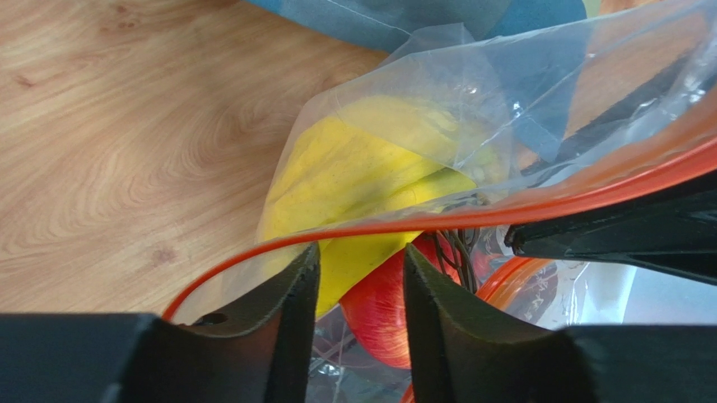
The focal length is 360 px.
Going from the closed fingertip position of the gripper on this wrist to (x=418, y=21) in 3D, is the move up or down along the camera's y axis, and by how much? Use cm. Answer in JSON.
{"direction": "up", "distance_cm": 14.4}

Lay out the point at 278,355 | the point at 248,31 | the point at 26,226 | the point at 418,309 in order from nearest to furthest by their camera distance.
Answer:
the point at 278,355
the point at 418,309
the point at 26,226
the point at 248,31

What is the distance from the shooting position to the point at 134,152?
25.9 centimetres

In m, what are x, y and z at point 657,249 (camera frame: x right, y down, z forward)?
(0.072, 0.011, 0.088)

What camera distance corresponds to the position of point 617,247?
0.09m

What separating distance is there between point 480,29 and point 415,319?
0.22 metres

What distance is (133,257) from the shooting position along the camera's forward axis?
0.856 feet

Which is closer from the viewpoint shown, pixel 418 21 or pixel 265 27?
pixel 418 21

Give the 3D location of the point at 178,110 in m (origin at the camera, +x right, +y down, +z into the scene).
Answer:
(-0.138, -0.070, 0.269)

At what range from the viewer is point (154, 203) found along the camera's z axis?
0.27 meters

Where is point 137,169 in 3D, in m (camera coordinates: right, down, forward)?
(-0.163, -0.026, 0.260)

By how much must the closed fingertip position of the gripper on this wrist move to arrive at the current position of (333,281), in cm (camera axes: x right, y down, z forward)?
(-1.2, 1.2, 0.0)

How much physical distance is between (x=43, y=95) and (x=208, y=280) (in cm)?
16.5

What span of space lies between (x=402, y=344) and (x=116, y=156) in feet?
0.77

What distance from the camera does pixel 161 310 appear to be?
26.9 centimetres

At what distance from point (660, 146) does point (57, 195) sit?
317 millimetres

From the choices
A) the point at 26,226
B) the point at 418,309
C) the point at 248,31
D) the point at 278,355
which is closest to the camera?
the point at 278,355

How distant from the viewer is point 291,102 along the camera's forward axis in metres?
0.30

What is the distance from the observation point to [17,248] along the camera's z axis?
23.5 centimetres

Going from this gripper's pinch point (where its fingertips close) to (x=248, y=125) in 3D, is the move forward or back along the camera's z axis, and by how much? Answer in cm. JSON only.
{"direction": "forward", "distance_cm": 13.9}

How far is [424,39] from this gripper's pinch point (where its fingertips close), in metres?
0.18

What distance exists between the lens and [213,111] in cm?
27.8

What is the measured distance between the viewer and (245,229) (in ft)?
0.95

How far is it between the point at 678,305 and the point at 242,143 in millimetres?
630

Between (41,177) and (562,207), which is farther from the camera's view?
(41,177)

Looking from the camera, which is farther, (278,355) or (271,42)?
(271,42)

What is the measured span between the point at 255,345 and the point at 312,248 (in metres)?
0.08
